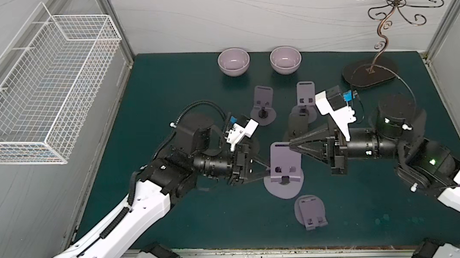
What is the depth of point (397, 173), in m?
0.517
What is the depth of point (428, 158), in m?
0.510
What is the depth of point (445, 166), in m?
0.500
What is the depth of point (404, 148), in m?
0.506
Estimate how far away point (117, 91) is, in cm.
119.1
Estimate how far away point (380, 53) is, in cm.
110.5
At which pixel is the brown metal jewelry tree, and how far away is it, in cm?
(359, 74), 116.9 cm
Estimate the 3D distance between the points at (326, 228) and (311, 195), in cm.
9.8
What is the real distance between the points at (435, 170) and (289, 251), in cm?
48.6
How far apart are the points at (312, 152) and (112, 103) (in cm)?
86.7
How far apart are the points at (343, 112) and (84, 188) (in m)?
0.842
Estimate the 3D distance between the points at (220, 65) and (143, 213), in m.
0.692
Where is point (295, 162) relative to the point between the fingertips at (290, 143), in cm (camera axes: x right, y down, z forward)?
1.2, 3.9, 1.2
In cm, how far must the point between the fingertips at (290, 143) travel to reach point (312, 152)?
4.5
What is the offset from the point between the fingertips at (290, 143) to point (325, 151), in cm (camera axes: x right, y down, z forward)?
6.3, 1.1, -1.7
